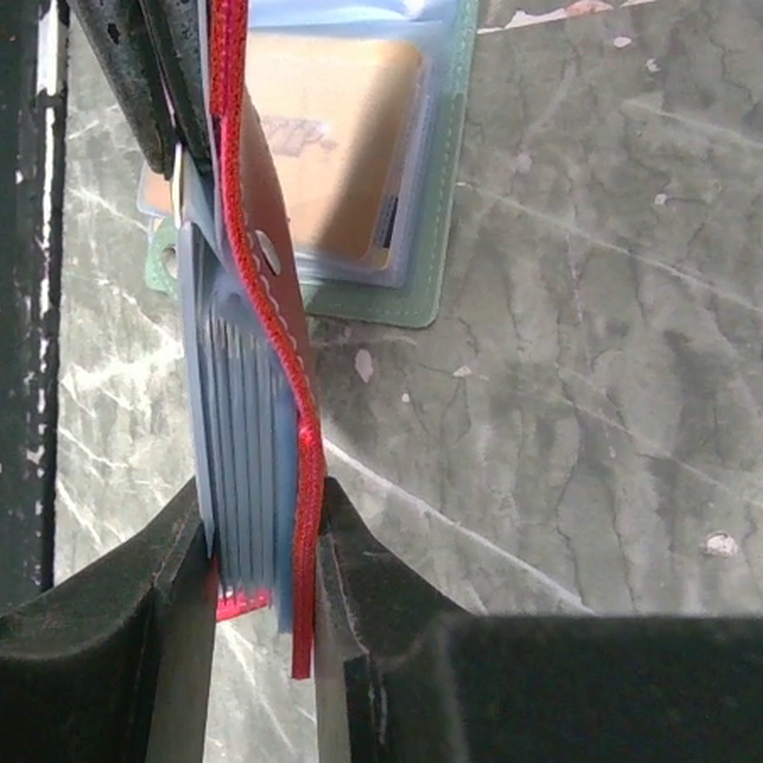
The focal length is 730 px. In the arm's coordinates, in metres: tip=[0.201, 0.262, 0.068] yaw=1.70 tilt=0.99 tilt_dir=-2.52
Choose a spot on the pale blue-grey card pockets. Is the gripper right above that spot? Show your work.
Pale blue-grey card pockets: at (243, 422)
Where the gripper would land: (402, 464)
Gap right in the image ~ 0.020 m, ignoring height (the point only appears left of the landing spot because of the viewpoint)
Gap up in the image ~ 0.018 m
Image right, in the arm's axes = (cos(yaw), sin(yaw)) = (cos(1.70), sin(1.70)) = (-0.129, 0.992)
Image up, in the arm's axes = (-sin(yaw), cos(yaw)) = (-0.992, -0.129)
Move = gap right * image right + gap up * image up = 0.020 * (-0.129, 0.992) + 0.018 * (-0.992, -0.129) = (-0.020, 0.018) m
Target = tip + move = (0.201, 0.262) + (-0.020, 0.018) = (0.181, 0.280) m
Length of the move = sqrt((-0.020)**2 + 0.018**2) = 0.027 m
Lined up (within 0.02 m)? 0.027 >= 0.02, so no
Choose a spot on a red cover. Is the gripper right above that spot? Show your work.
Red cover: at (303, 456)
Where the gripper would land: (402, 464)
Gap right in the image ~ 0.028 m, ignoring height (the point only appears left of the landing spot because of the viewpoint)
Gap up in the image ~ 0.013 m
Image right, in the arm's axes = (cos(yaw), sin(yaw)) = (cos(1.70), sin(1.70)) = (-0.129, 0.992)
Image up, in the arm's axes = (-sin(yaw), cos(yaw)) = (-0.992, -0.129)
Move = gap right * image right + gap up * image up = 0.028 * (-0.129, 0.992) + 0.013 * (-0.992, -0.129) = (-0.017, 0.026) m
Target = tip + move = (0.201, 0.262) + (-0.017, 0.026) = (0.184, 0.288) m
Length of the move = sqrt((-0.017)**2 + 0.026**2) = 0.031 m
Lined up (within 0.02 m)? 0.031 >= 0.02, so no
